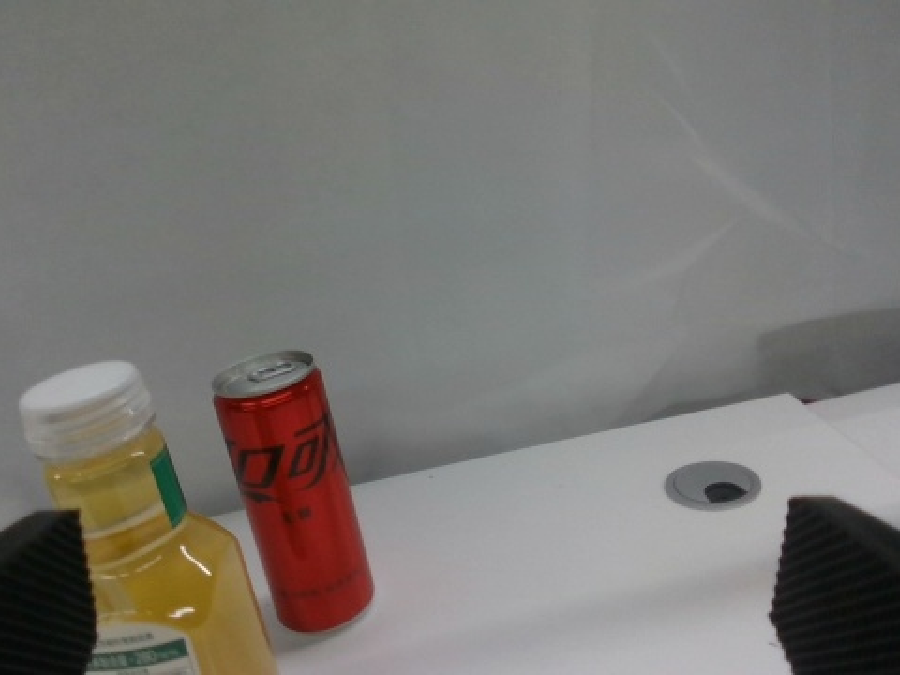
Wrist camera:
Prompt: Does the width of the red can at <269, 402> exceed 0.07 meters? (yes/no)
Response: no

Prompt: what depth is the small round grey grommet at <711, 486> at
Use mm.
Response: 532 millimeters from the camera.

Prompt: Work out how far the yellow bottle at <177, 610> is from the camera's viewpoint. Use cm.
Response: Depth: 28.7 centimeters.

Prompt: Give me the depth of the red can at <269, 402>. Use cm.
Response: 41.4 centimeters or so.

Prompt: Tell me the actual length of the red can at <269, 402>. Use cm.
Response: Roughly 15.1 centimeters.

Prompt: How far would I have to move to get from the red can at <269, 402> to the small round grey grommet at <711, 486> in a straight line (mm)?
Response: roughly 292 millimeters

